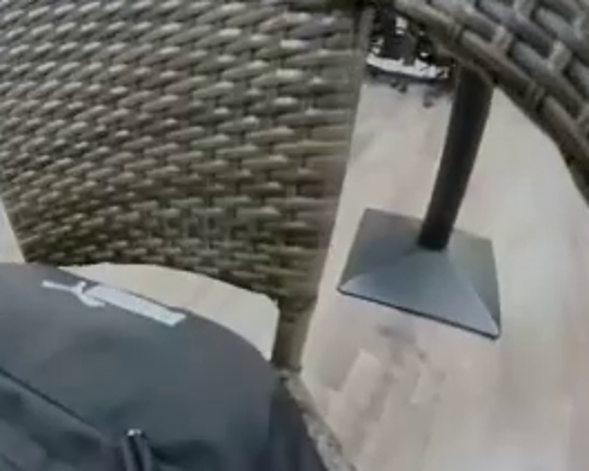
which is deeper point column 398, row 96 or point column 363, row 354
Point column 398, row 96.
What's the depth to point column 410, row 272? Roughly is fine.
Roughly 92cm.
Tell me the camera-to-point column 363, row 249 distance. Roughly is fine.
Roughly 99cm.
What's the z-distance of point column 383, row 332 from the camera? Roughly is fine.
Roughly 76cm.
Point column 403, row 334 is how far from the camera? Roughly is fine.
Roughly 76cm.
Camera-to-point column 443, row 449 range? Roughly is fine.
Roughly 55cm.
